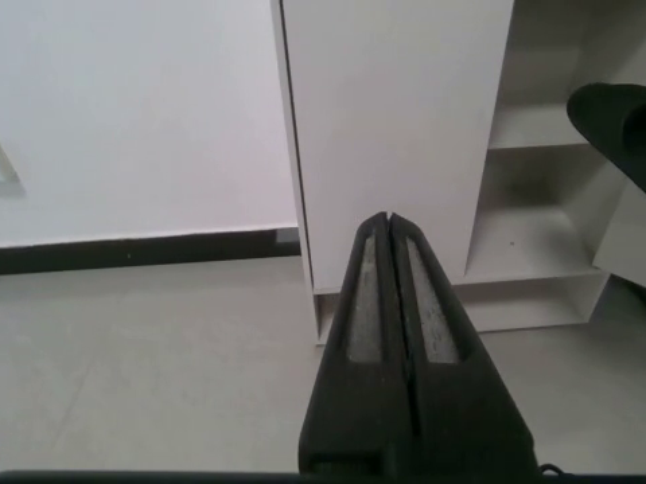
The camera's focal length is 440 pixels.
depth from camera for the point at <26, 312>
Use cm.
Close to 74.4cm.

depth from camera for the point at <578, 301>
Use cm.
Close to 65.3cm.

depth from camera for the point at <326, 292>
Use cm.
Close to 56.9cm.

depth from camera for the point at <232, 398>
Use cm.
Close to 60.7cm.

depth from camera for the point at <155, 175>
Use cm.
Close to 71.1cm.

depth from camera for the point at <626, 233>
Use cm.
Close to 51.8cm.

